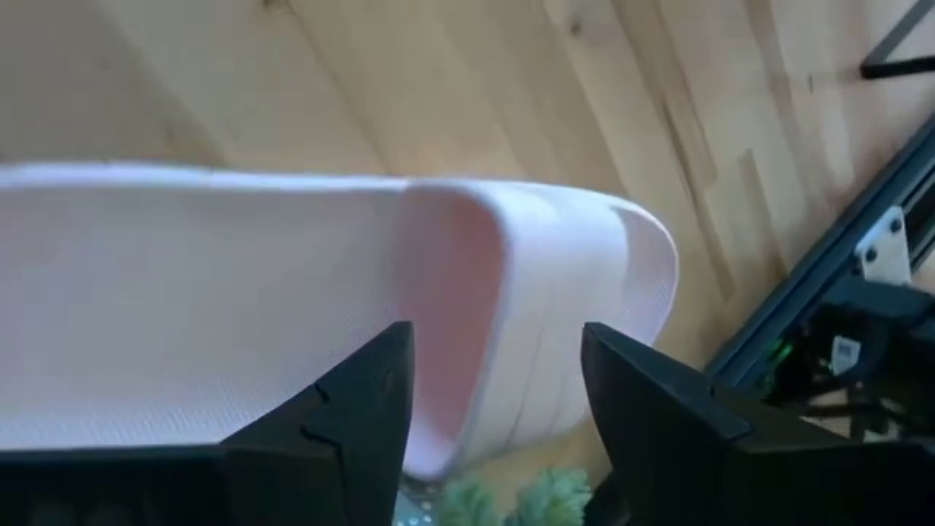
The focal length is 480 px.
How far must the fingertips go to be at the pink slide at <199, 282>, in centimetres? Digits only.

10.6

